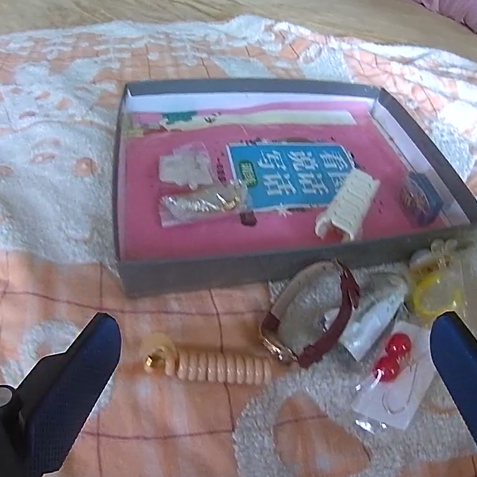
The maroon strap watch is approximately 7 centimeters in width.
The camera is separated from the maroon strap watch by 21 centimeters.
